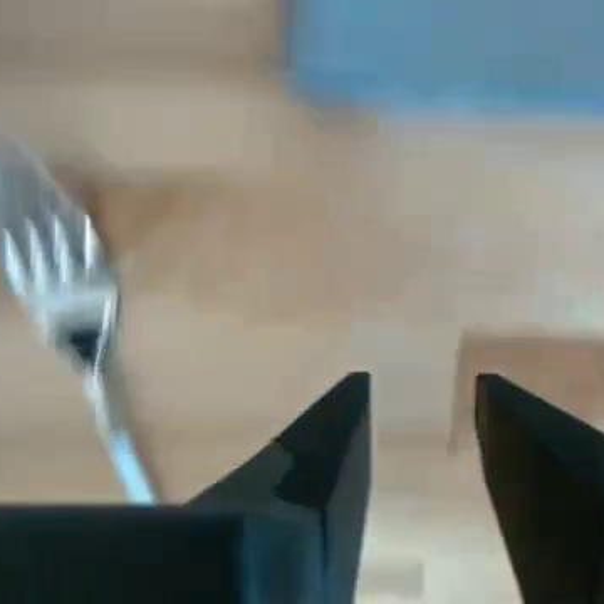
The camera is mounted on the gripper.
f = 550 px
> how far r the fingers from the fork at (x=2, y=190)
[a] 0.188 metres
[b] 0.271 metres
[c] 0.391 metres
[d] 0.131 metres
d
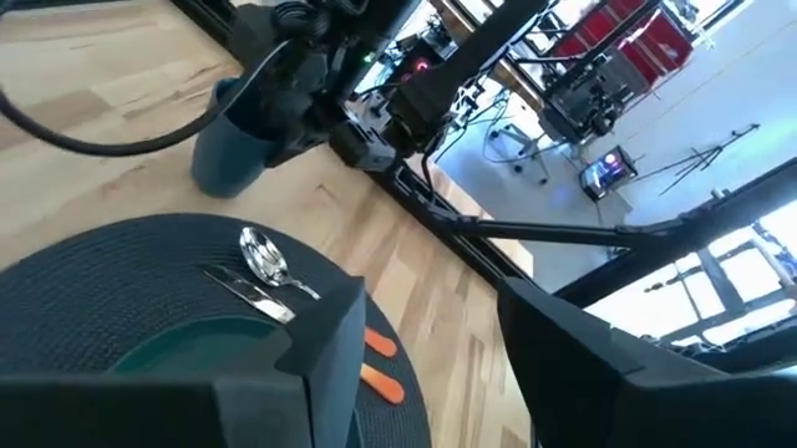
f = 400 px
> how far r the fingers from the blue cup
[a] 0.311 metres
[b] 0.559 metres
a
